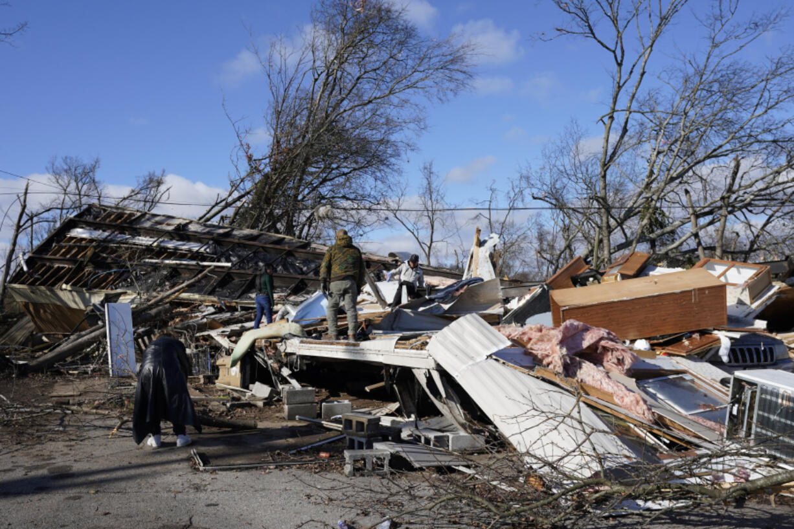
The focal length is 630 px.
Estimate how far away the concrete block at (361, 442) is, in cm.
633.8
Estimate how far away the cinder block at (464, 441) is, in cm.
624.6
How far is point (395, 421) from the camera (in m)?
7.64
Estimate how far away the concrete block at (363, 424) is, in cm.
629.7
